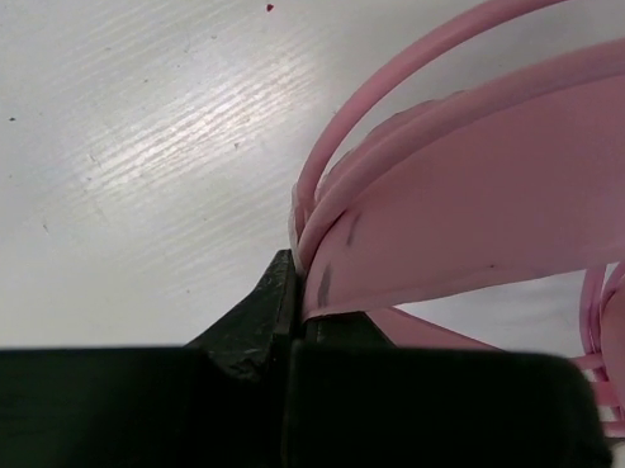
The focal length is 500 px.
Tell me the distance from the camera to the spot at (123, 207). Answer in m. -> 0.278 metres
distance from the spot at (293, 384) to the spot at (110, 298) (m)? -> 0.279 metres
Estimate, in the real 3D scene, the distance from the spot at (289, 109) to the spot at (558, 429). Answer in m. -> 0.240 metres
Tell me the distance from the camera to the spot at (150, 140). Answer in m. -> 0.266 metres
Estimate how far from the lens the spot at (558, 429) is. Answer in m. -> 0.031 metres
